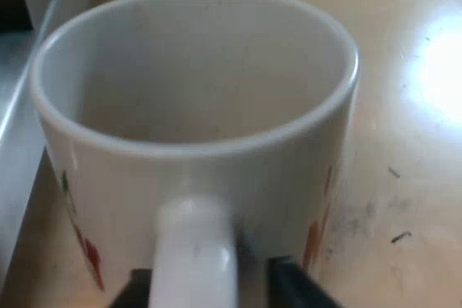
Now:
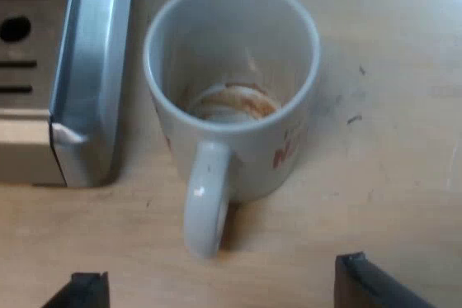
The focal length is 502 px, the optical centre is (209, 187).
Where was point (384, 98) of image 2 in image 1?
[437, 207]
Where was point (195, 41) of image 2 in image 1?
[144, 100]
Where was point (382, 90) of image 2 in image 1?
[430, 196]
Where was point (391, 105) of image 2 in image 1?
[450, 215]
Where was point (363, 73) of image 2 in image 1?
[397, 178]
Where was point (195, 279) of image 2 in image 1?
out of view
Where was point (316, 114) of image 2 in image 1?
[340, 232]
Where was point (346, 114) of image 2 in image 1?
[387, 230]
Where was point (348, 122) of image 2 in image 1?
[393, 241]
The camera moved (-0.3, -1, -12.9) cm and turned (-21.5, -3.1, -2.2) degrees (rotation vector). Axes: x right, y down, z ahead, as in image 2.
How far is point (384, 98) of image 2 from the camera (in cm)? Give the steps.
Same point in image 1: (437, 207)
Lens distortion: small
Without the rotation = (437, 207) rotated by (21.5, 3.1, 2.2) degrees = (488, 20)
Parallax in x = 488 - 384 = 104 px
Pixels from centre = 488 - 209 = 279 px
Depth = (focal length · move right - pixels from centre · move ahead) / parallax = (502 · (-0.3) - 279 · (-12.9)) / 104 = (-150.6 - (-3599.1)) / 104 = 3448.5 / 104 = 33.2 cm
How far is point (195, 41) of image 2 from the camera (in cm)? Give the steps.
Same point in image 1: (144, 100)
Lens distortion: small
Without the rotation = (144, 100) rotated by (21.5, 3.1, 2.2) degrees = (172, -120)
Parallax in y = -120 - 41 = -161 px
Pixels from centre = -120 - 187 = -307 px
Depth = (focal length · move down - pixels from centre · move ahead) / parallax = (502 · (-1) - (-307) · (-12.9)) / (-161) = (-502 - 3960.3) / (-161) = -4462.3 / (-161) = 27.7 cm
